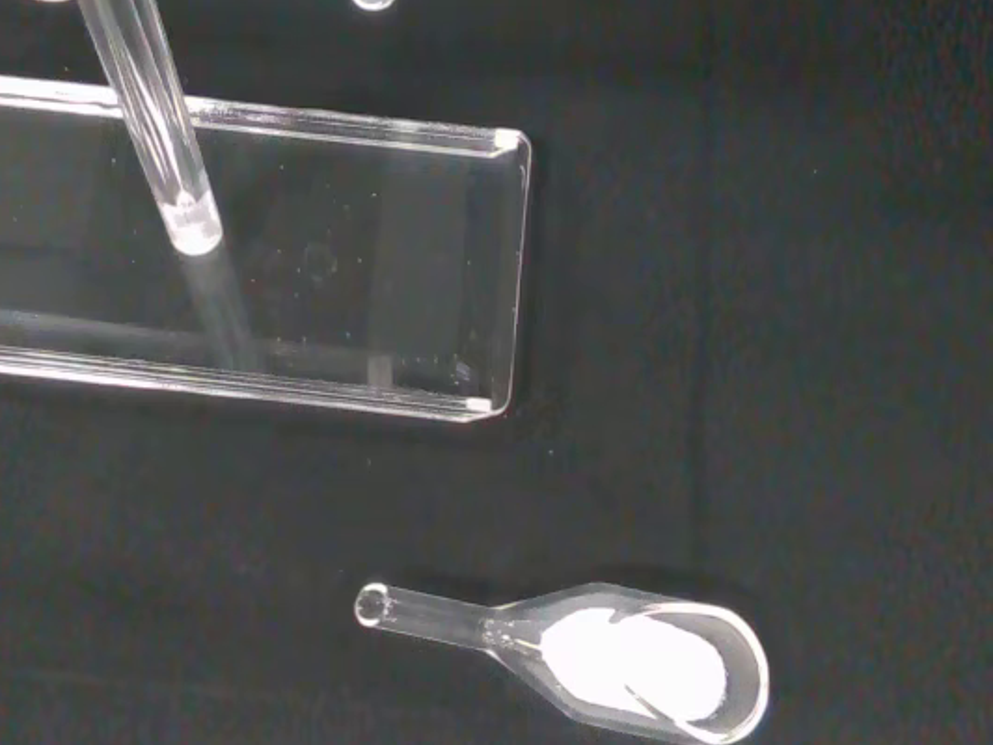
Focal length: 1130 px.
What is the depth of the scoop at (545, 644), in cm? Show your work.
Physical size ~ 10.8 cm
Endpoints: (354, 606), (768, 689)
Size in the image = sqrt((768 - 354)**2 + (689 - 606)**2) = 422 px
Depth = focal length * physical size / size in the image = 1130 * 10.8 / 422 = 28.9 cm
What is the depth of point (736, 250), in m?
0.350
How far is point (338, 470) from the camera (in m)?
0.322
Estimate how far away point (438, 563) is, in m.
0.312
